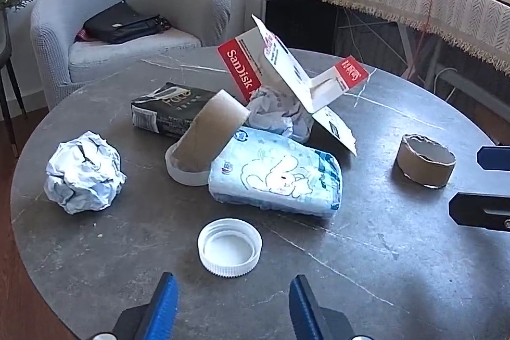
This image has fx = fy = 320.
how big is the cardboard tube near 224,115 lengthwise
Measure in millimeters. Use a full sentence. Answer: At its longest, the cardboard tube near 224,115 measures roughly 53 millimetres.
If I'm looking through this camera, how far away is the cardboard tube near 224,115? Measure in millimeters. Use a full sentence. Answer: The cardboard tube near 224,115 has a depth from the camera of 168 millimetres.
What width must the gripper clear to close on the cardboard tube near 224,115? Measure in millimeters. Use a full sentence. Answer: A gripper closing on the cardboard tube near 224,115 needs an opening of about 22 millimetres.
